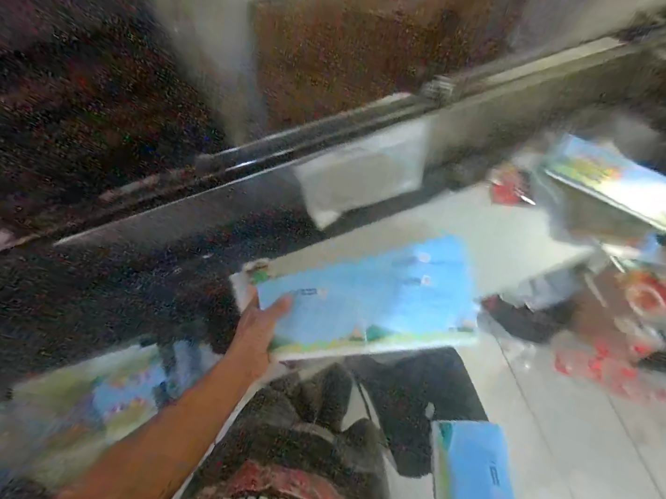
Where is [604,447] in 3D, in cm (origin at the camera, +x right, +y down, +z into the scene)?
(108.3, 79.2, 120.6)

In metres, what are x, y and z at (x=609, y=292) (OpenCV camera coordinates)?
(0.894, 0.138, 0.978)

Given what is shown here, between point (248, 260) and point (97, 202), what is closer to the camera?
point (97, 202)

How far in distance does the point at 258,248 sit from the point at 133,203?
9.76 inches

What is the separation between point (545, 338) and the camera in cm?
111.9

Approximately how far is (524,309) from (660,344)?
1.174 feet

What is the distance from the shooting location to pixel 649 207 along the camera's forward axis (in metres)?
0.62

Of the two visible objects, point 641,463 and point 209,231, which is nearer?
point 209,231

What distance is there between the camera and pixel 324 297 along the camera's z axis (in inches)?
17.58

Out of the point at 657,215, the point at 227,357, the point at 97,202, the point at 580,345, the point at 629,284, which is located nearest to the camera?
the point at 227,357

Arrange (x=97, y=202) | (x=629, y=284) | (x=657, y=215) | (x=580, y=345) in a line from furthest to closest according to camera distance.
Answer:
(x=580, y=345)
(x=629, y=284)
(x=657, y=215)
(x=97, y=202)

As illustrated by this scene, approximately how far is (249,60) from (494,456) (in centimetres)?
112.4

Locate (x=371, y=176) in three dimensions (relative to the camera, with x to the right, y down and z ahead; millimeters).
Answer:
(91, -173, 720)

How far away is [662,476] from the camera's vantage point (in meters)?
1.07

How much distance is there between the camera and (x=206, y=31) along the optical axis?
2.553 feet

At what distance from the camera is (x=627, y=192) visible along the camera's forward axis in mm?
635

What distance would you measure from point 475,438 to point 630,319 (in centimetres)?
81.8

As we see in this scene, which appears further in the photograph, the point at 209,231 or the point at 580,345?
the point at 580,345

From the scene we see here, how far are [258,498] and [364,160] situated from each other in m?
0.61

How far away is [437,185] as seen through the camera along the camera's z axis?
2.637 ft

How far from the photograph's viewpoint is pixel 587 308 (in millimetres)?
1024

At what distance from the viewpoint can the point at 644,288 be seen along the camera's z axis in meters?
0.92

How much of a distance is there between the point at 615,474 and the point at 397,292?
1.50 meters
